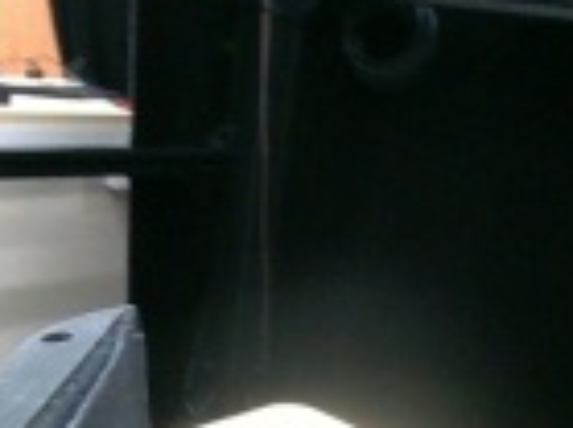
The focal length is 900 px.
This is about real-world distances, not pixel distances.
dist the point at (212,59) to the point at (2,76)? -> ~86.8 cm
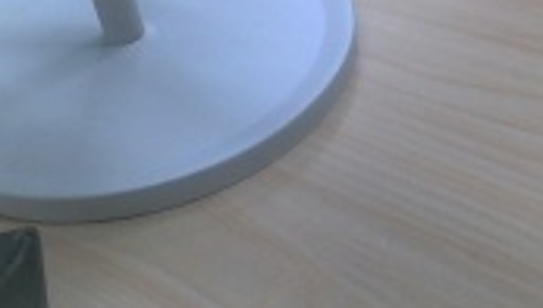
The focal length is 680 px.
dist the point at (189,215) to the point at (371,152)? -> ~7.3 cm
